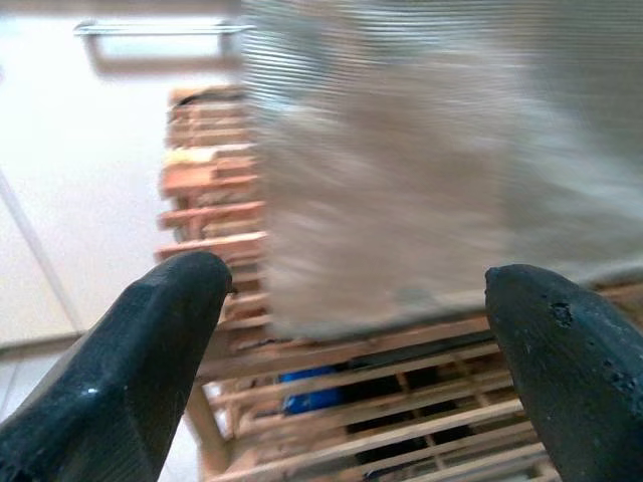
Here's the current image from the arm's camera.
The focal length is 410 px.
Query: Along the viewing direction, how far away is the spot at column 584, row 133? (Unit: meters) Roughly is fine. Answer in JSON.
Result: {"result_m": 0.23}
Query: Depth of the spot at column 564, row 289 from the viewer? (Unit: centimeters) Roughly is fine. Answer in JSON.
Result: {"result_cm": 7}
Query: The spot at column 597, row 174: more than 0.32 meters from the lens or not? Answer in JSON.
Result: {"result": false}
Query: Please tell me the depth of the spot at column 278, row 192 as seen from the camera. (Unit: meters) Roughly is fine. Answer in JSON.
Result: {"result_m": 0.20}
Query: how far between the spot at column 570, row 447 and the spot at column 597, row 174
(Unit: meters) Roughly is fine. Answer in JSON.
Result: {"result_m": 0.24}
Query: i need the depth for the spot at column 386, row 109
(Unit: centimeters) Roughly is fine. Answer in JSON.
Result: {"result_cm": 19}
